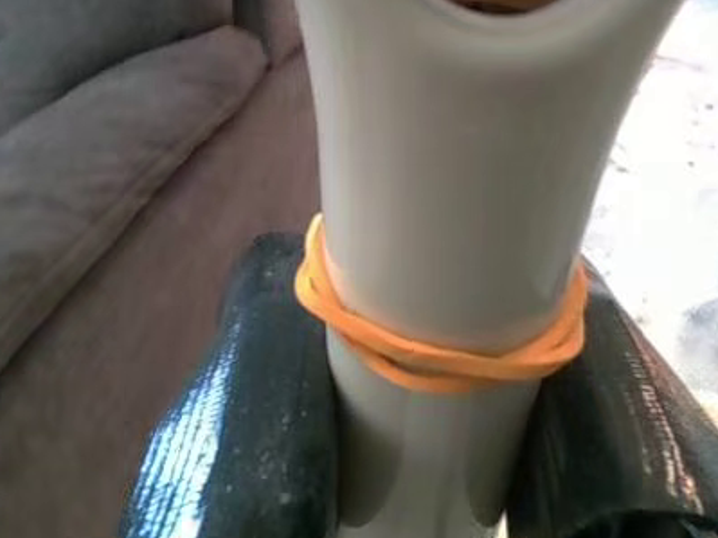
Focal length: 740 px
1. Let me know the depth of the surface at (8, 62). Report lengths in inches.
It's about 35.2 inches away.
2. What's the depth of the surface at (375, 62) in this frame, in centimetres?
I'd estimate 6.0 centimetres.
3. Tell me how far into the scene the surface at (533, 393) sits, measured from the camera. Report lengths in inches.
2.6 inches.
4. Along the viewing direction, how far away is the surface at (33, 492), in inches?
23.8 inches, roughly.
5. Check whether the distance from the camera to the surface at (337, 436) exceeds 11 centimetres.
No.
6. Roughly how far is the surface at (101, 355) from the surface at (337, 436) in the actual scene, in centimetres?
That's roughly 63.5 centimetres.
